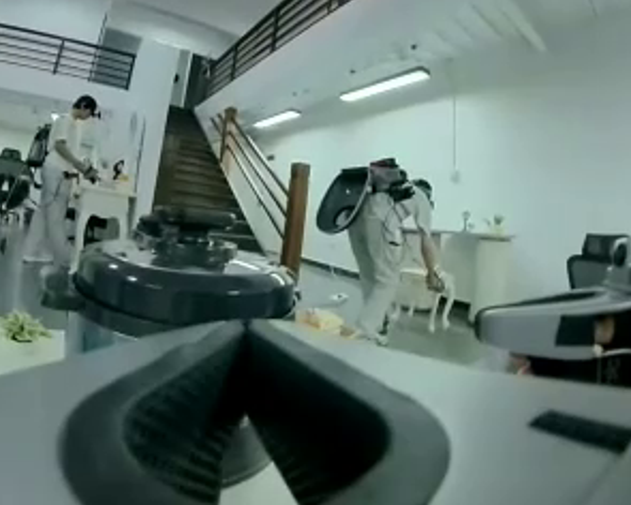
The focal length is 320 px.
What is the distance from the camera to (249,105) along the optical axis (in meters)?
4.820

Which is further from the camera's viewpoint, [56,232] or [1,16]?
[1,16]

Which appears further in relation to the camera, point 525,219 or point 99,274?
point 525,219

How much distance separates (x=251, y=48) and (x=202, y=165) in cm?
211.1

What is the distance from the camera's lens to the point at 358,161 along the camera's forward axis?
13.896 feet

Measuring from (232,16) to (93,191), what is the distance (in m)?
5.602

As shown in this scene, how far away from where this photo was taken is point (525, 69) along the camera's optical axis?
2.578 m

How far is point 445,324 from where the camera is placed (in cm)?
269.3

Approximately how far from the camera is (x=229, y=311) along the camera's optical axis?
27.5 cm

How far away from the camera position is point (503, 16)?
2.238 m

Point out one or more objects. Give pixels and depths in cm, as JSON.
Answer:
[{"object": "cooker", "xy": [163, 281], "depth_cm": 25.3}]

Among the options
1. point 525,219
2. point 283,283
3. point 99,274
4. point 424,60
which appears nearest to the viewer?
point 99,274

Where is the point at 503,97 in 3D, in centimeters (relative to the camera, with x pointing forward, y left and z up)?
(278.2, -190.0, 137.4)

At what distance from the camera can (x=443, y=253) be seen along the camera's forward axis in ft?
10.145

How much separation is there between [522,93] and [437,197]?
133.8 centimetres

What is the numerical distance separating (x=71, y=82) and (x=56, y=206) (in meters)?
4.145

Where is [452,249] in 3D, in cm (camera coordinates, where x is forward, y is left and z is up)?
(302.9, -126.5, -0.4)

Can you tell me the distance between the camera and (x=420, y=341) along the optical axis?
241.1 centimetres
